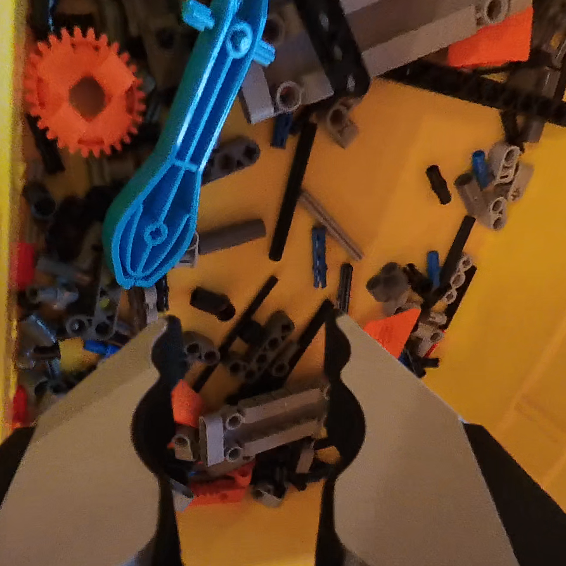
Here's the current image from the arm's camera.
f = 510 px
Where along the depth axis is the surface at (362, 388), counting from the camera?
10.1 centimeters

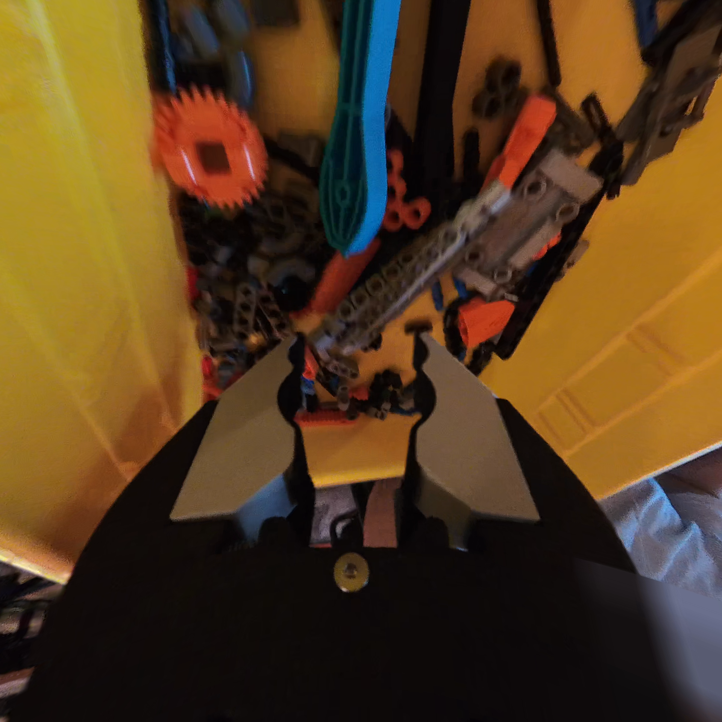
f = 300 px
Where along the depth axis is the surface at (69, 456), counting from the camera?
6.4 centimeters

